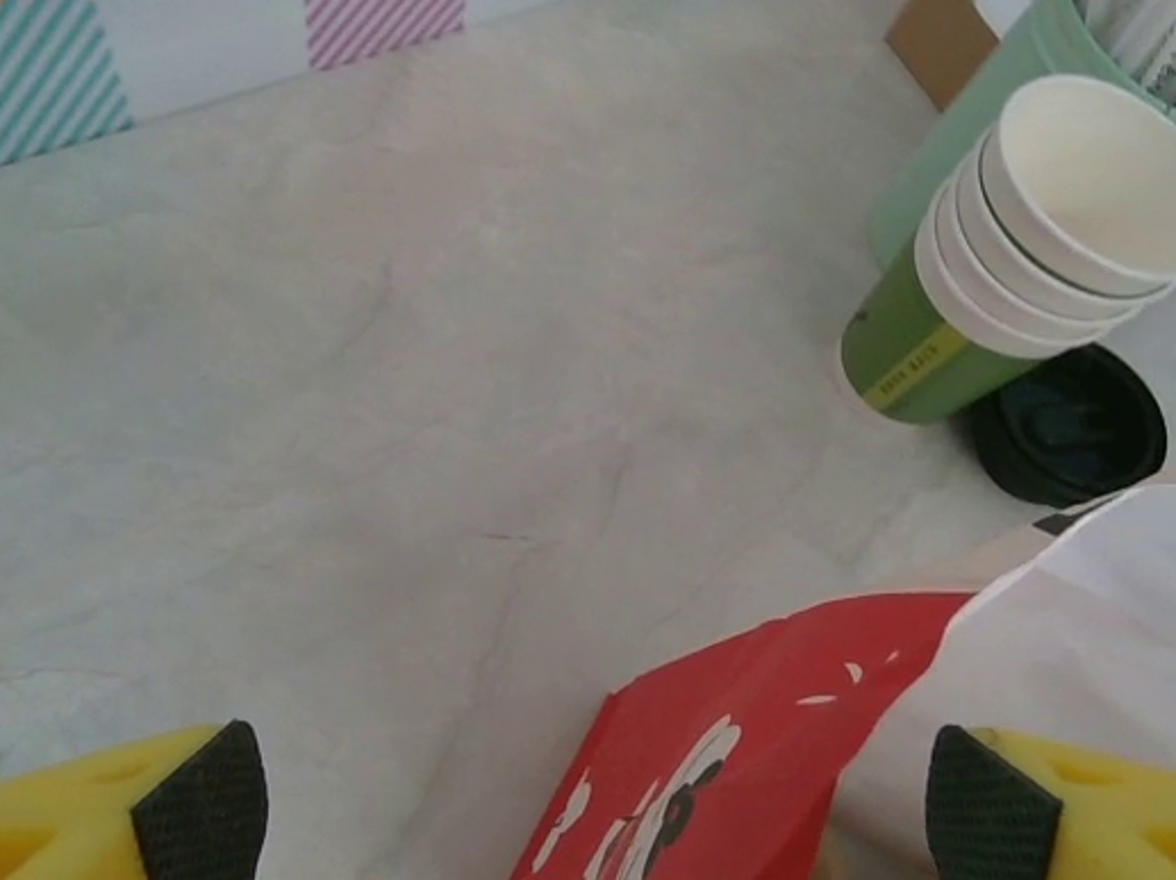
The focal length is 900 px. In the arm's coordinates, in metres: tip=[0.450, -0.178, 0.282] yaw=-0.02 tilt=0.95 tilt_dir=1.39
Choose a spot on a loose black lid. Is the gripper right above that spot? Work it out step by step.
Loose black lid: pixel (1070, 424)
Spot straight below the gripper: (436, 860)
Error right in the picture ~ 0.292 m
Error up in the picture ~ 0.194 m
Picture right, in the arm's axes = (cos(yaw), sin(yaw)) = (cos(-0.02), sin(-0.02)) = (1.000, -0.020)
Picture up, in the arm's axes = (-sin(yaw), cos(yaw)) = (0.020, 1.000)
Move = error right * picture right + error up * picture up = 0.292 * (1.000, -0.020) + 0.194 * (0.020, 1.000) = (0.296, 0.188) m
Goal = tip + move = (0.450, -0.178) + (0.296, 0.188) = (0.746, 0.010) m
Length of the move = sqrt(0.296**2 + 0.188**2) = 0.351 m
Lined up (within 0.02 m)? 0.351 >= 0.02, so no
